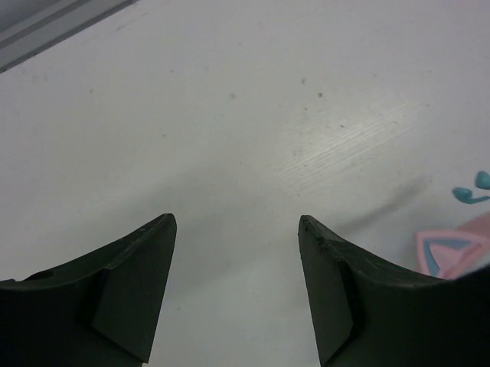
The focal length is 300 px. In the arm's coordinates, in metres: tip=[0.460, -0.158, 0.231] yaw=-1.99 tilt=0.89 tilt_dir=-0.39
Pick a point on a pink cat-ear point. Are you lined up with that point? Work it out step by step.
Pink cat-ear point: at (452, 253)
Where the gripper would land if lowered vertically: (247, 196)
Offset right in the picture ≈ 0.255 m
Offset up in the picture ≈ -0.073 m
Picture right, in the arm's axes = (cos(yaw), sin(yaw)) = (cos(-1.99), sin(-1.99)) = (-0.407, -0.913)
Picture up, in the arm's axes = (-sin(yaw), cos(yaw)) = (0.913, -0.407)
Move = offset right × picture right + offset up × picture up = 0.255 × (-0.407, -0.913) + (-0.073) × (0.913, -0.407) = (-0.170, -0.203) m
New position = tip + move = (0.460, -0.158) + (-0.170, -0.203) = (0.290, -0.361) m
Distance to move = √((-0.170)² + (-0.203)²) = 0.265 m
Lined up (within 0.02 m)? 0.265 ≥ 0.02, so no
